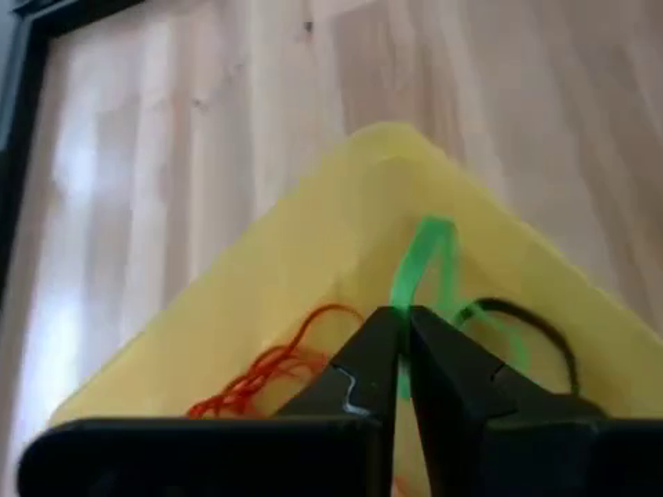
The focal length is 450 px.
Input: Find which of the point at 242,409 and the point at 241,102 lies farther from the camera. Tell me briefly.
Output: Farther: the point at 241,102
Input: At what distance from the camera does the point at 155,182 appear? No need to be exact. Tell me briefly.
Output: Roughly 30 cm.
Input: Give the depth of the point at 46,66 relative to the camera. No need to be exact. Tell me briefly.
Output: Roughly 39 cm from the viewpoint.
Input: Depth estimate for the point at 196,253, please. No need to be exact. Tell me briefly.
Output: The camera is 26 cm from the point at 196,253.
Input: Quick one: depth of the point at 287,158? No need to be exact. Tell me briefly.
Output: Estimated at 26 cm.
Input: How far is the point at 80,283 from where the picture was taken? No need to be exact. Tell me briefly.
Output: It's roughly 29 cm from the lens.
Input: Distance, the point at 241,102 to the point at 196,253? No need to be exact. Tell me briefly.
Output: Just about 10 cm.
